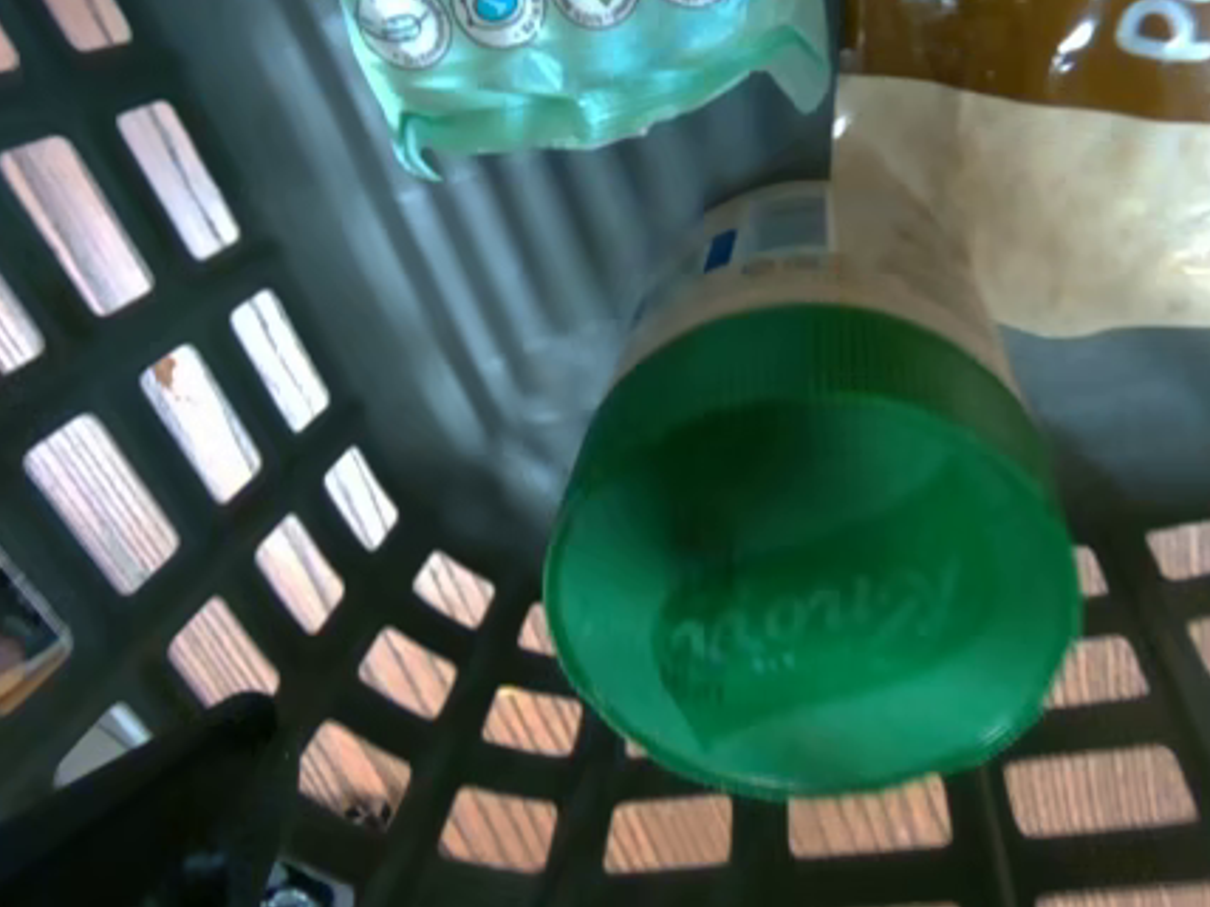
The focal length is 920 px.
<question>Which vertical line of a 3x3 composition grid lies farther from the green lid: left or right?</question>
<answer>left</answer>
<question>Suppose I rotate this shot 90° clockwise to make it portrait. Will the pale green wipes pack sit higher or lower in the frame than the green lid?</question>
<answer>higher</answer>
